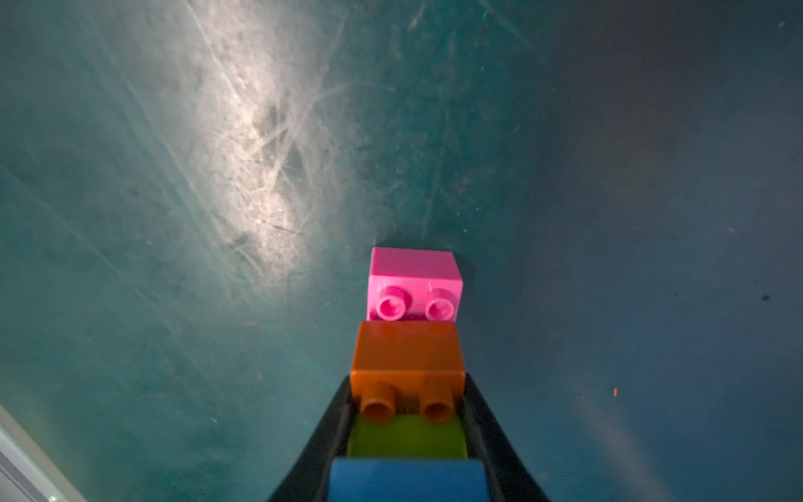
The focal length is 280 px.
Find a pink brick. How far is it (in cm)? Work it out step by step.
Location: (415, 283)
Endpoints: (368, 283), (462, 287)
Size in pixels = √((462 − 368)² + (287 − 283)²) = 94 px
Real size ≈ 3.0 cm
Distance from the camera = focal length × real size / size in pixels = 280 × 3.0 / 94 = 8.9 cm
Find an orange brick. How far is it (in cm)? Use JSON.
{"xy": [405, 352], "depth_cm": 8.0}
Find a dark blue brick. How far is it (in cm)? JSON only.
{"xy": [408, 480], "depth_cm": 5.5}
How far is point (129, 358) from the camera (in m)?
0.128
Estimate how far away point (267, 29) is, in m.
0.079
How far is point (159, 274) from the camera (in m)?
0.111
